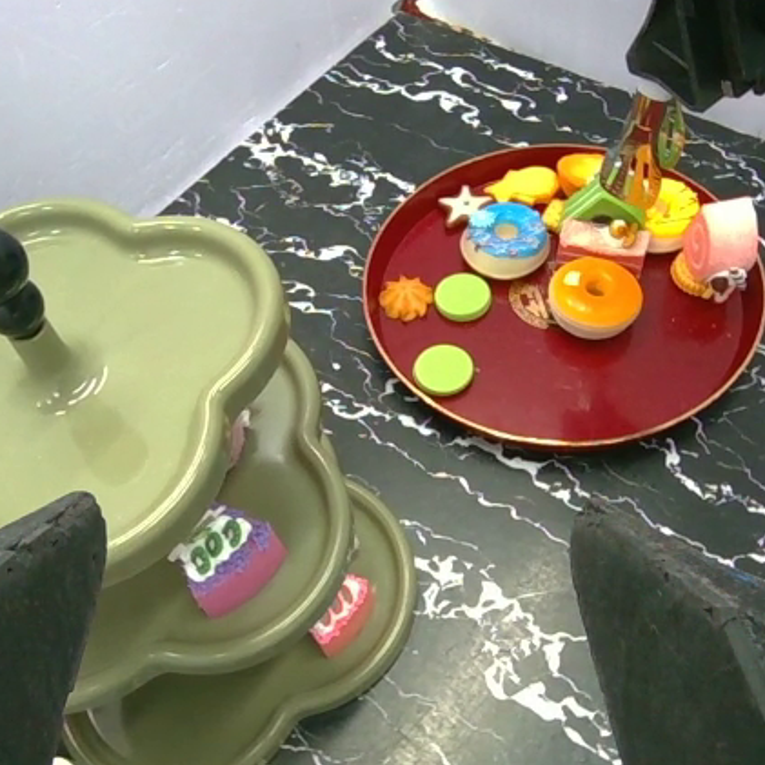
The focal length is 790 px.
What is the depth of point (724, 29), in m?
0.362
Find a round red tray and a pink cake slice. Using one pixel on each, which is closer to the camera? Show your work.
Round red tray: at (567, 395), depth ≈ 57.3 cm
Pink cake slice: at (229, 558), depth ≈ 36.6 cm
Comparison: 36.6 < 57.3
Answer: pink cake slice
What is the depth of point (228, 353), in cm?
32.5
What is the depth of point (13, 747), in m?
0.110
